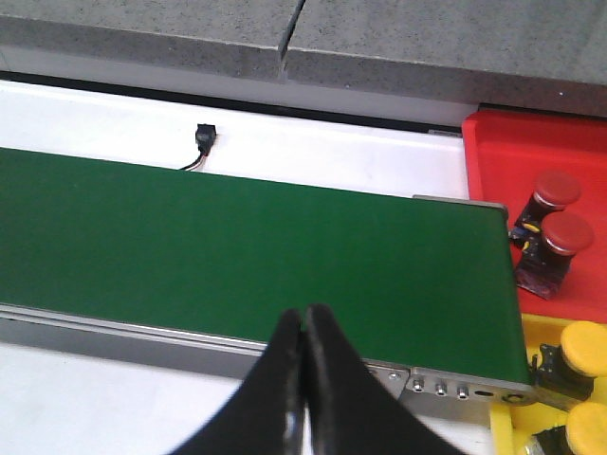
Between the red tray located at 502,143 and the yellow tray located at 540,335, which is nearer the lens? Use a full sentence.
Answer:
Comparing the yellow tray located at 540,335 with the red tray located at 502,143, the nearer to the camera is the yellow tray.
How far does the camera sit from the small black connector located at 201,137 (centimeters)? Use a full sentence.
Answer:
Seen from the camera, the small black connector located at 201,137 lies at a depth of 52.4cm.
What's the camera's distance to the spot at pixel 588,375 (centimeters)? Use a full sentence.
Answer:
The depth of the spot at pixel 588,375 is 29.9cm.
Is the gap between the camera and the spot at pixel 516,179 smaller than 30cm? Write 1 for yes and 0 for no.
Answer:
0
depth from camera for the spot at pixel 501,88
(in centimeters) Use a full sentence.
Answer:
The range from the camera to the spot at pixel 501,88 is 48.5cm.
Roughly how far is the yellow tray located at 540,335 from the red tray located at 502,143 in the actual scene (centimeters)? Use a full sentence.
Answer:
The straight-line distance between the yellow tray located at 540,335 and the red tray located at 502,143 is 24.1cm.
